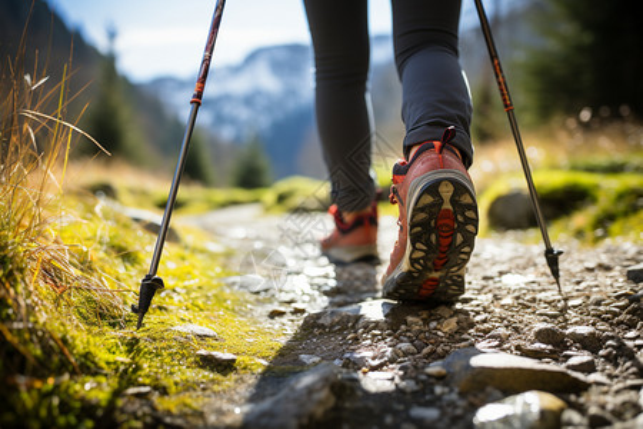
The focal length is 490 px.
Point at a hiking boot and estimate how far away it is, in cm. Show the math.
Location: (432, 225)
Endpoints: (423, 299), (449, 127)
Apparent size = √((449 − 423)² + (299 − 127)²) = 174 px
True size ≈ 23.6 cm
Distance from the camera = focal length × true size ÷ apparent size = 490 × 23.6 ÷ 174 = 66.5 cm
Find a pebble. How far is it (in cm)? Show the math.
Location: (195, 331)
Endpoints: (170, 328), (217, 335)
Apparent size = √((217 − 170)² + (335 − 328)²) = 48 px
True size ≈ 6.7 cm
Distance from the camera = focal length × true size ÷ apparent size = 490 × 6.7 ÷ 48 = 68.4 cm
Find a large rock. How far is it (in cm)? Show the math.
Location: (507, 373)
Endpoints: (445, 365), (587, 382)
Apparent size = √((587 − 445)² + (382 − 365)²) = 143 px
True size ≈ 15.6 cm
Distance from the camera = focal length × true size ÷ apparent size = 490 × 15.6 ÷ 143 = 53.5 cm
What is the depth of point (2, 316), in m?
0.499
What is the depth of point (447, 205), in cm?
64.9
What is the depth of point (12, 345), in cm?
48.3
